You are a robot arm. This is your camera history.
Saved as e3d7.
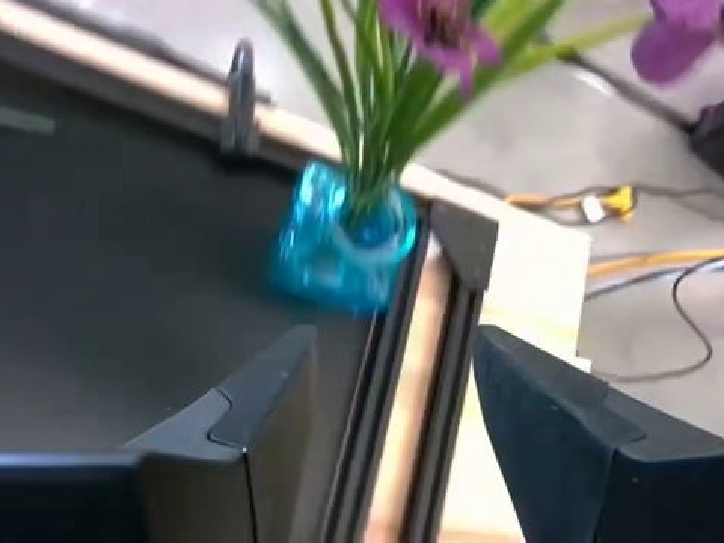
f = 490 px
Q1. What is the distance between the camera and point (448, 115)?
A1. 16.1 cm

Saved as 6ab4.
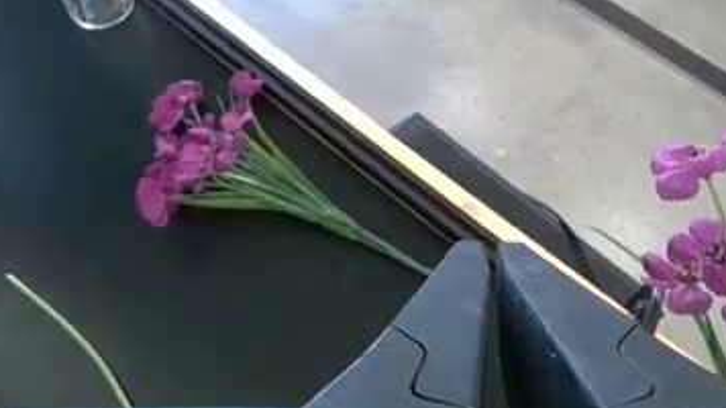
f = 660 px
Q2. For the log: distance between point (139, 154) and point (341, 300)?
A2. 22.1 cm

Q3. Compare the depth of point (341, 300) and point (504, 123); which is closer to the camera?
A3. point (341, 300)

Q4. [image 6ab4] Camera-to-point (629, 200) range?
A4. 146.4 cm

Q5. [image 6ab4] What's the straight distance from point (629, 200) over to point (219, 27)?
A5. 112.7 cm

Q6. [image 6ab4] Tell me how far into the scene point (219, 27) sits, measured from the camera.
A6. 63.4 cm

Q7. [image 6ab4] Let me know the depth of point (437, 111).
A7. 161.9 cm

